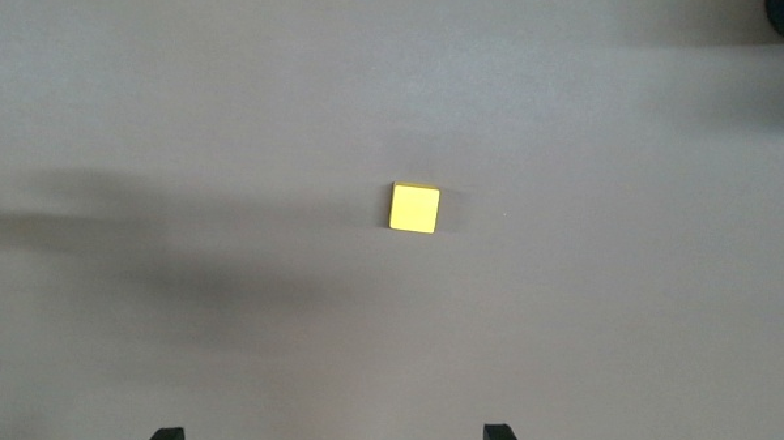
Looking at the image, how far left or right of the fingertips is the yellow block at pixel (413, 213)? About 64 millimeters to the right.
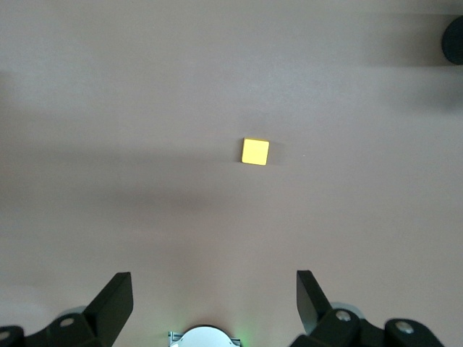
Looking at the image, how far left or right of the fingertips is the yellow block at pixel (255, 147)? About 59 millimeters to the right.
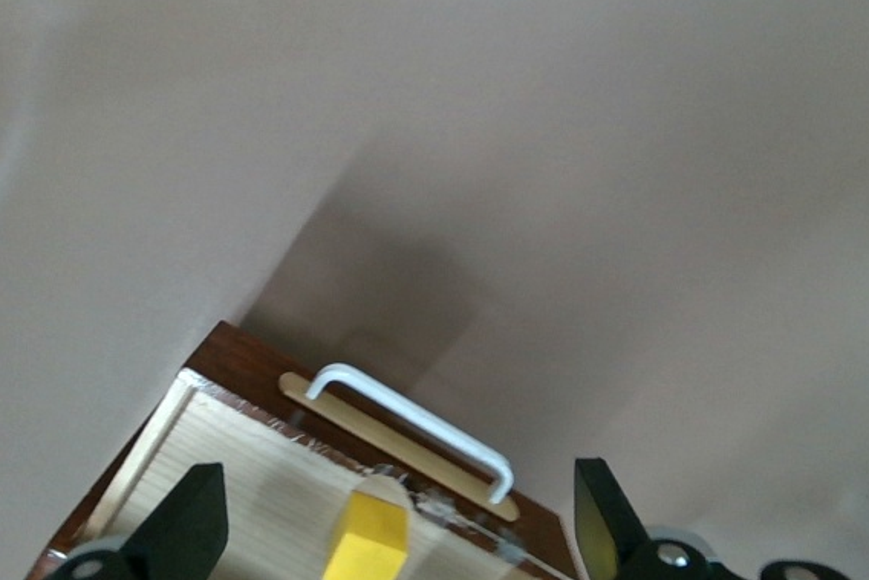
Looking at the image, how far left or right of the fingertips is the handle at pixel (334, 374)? About 60 millimeters to the left.
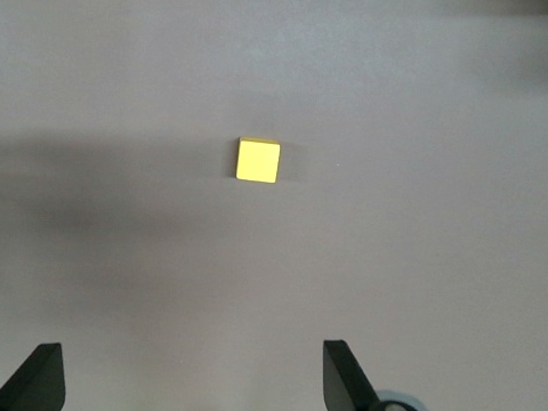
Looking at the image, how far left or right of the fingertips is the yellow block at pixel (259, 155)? About 60 millimeters to the right.
